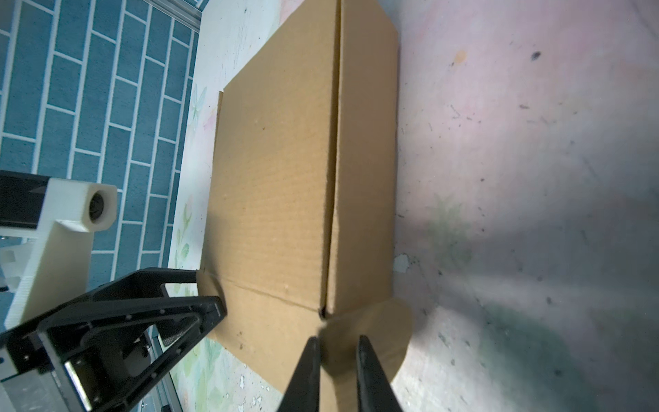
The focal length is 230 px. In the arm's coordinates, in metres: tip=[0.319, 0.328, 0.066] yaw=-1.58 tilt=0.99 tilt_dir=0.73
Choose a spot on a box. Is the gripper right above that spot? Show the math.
Box: pixel (278, 178)
Where the gripper would land: (399, 326)
Gap right in the picture: about -0.031 m
Gap up in the picture: about 0.073 m
Picture right, in the arm's axes = (cos(yaw), sin(yaw)) = (cos(-1.58), sin(-1.58)) = (-0.009, -1.000)
Picture up, in the arm's axes = (-sin(yaw), cos(yaw)) = (1.000, -0.009)
Move = gap right * picture right + gap up * picture up = -0.031 * (-0.009, -1.000) + 0.073 * (1.000, -0.009) = (0.073, 0.030) m
Goal = tip + move = (0.319, 0.328) + (0.073, 0.030) = (0.392, 0.358) m
Length of the move = sqrt(0.073^2 + 0.030^2) = 0.079 m
Lined up (within 0.02 m)? 0.079 >= 0.02, so no
